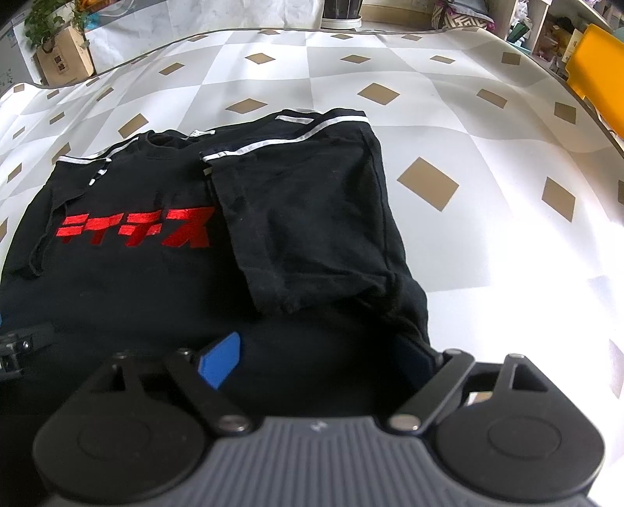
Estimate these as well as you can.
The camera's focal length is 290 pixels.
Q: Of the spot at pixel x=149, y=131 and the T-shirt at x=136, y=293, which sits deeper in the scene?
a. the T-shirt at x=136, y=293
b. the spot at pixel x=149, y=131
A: b
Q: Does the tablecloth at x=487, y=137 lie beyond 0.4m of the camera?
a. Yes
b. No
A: b
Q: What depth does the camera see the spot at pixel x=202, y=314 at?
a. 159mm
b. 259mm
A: a
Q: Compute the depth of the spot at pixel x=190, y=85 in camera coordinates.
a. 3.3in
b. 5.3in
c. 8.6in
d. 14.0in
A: d
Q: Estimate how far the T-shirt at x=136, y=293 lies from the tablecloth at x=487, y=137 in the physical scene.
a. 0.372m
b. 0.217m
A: a
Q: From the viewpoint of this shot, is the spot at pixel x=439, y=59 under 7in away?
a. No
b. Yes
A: a
